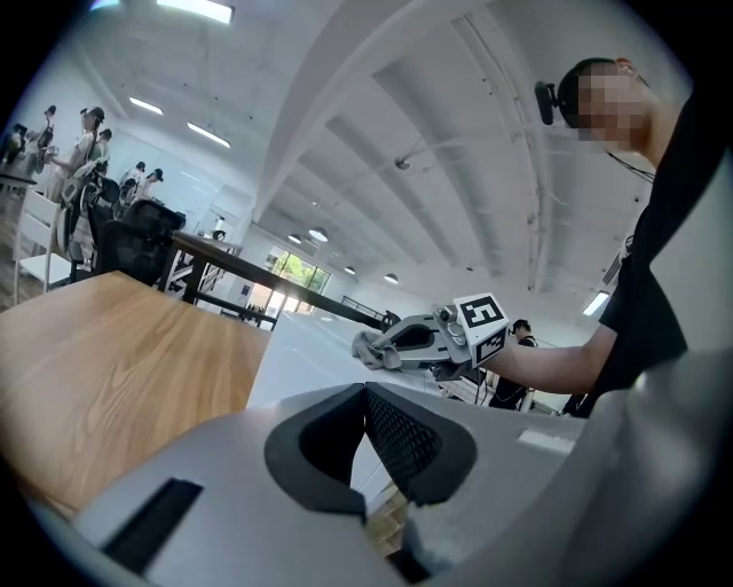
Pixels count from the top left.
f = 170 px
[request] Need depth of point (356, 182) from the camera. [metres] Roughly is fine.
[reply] 3.5
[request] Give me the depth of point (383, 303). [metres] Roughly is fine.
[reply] 6.0
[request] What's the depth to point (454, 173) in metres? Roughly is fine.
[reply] 2.4
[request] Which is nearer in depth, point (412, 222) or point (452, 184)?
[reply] point (452, 184)
